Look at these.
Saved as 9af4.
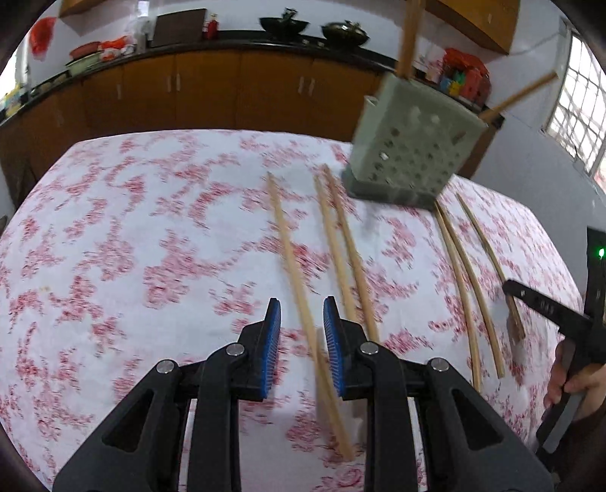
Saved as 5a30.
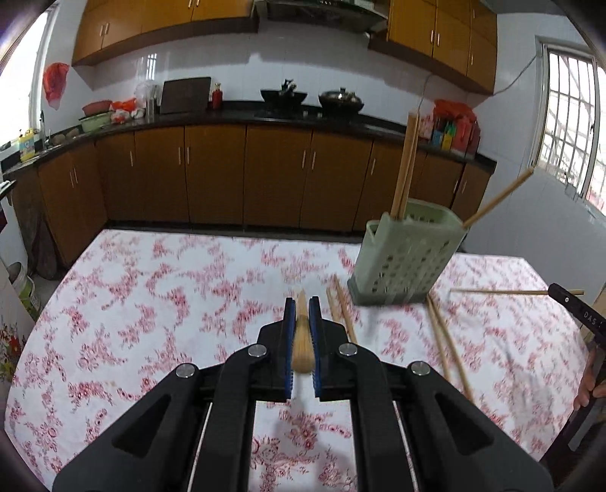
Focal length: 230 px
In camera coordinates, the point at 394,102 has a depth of 160.7 cm.
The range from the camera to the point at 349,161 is 135.6 cm.
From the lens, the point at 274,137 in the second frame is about 123.2 cm away.
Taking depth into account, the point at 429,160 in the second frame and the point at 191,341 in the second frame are 167.2 cm apart.
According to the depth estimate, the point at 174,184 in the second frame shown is 131.1 cm from the camera.
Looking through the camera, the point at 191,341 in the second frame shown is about 23.2 cm away.
